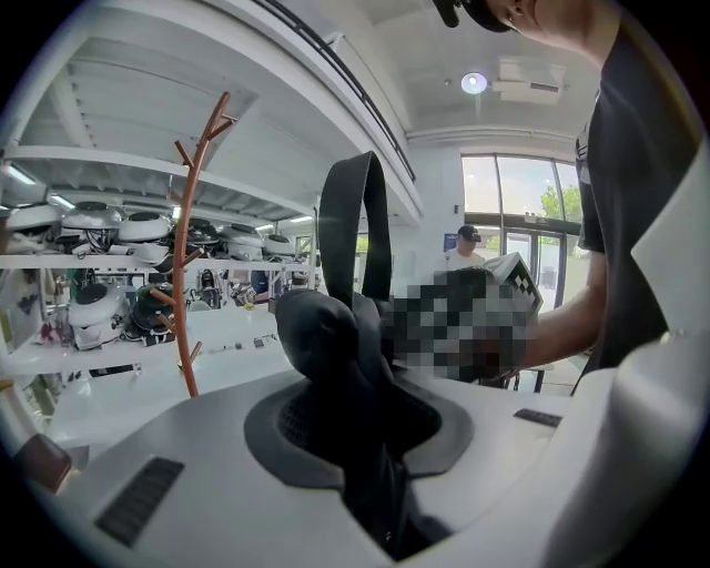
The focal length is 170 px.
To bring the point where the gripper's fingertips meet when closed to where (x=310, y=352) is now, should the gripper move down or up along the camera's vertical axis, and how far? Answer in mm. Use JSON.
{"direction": "up", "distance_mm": 19}

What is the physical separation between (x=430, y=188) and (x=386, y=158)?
2402mm

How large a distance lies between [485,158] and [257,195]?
538.0 cm

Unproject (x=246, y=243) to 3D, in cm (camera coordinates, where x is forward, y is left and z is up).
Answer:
(95.9, 71.5, 26.2)

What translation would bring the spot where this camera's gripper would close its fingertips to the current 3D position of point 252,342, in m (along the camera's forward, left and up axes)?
(1.420, 1.098, -0.559)

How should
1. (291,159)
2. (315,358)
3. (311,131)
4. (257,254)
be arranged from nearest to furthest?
(315,358) < (257,254) < (311,131) < (291,159)

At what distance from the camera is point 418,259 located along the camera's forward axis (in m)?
4.06

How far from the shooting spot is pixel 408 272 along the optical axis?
418.6 cm

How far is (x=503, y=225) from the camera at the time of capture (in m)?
3.25

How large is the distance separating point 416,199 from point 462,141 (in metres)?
2.44

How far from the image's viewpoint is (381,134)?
162.7 centimetres

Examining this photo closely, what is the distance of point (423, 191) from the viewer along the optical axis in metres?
3.81

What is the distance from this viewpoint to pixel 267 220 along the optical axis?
5.199ft

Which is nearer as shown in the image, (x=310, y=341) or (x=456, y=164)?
(x=310, y=341)

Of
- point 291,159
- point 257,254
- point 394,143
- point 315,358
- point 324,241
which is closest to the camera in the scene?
point 315,358

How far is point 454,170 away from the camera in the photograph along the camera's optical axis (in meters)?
3.43

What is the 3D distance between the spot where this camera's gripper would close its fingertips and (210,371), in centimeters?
157.3

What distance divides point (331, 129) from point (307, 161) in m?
1.03

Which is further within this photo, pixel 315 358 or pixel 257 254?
pixel 257 254

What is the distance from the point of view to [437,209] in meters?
3.73

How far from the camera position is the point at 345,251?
0.10 meters

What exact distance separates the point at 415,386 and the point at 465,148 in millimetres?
5523

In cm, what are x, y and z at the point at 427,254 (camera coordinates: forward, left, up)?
(395.8, -176.3, 72.7)

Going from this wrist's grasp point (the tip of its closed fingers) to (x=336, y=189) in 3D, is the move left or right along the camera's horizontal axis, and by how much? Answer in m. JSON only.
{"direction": "left", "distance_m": 0.021}

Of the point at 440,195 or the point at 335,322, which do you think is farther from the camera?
the point at 440,195

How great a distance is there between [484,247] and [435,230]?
1.34 m

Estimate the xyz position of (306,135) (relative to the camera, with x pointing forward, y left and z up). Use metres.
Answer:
(1.422, 0.542, 1.601)
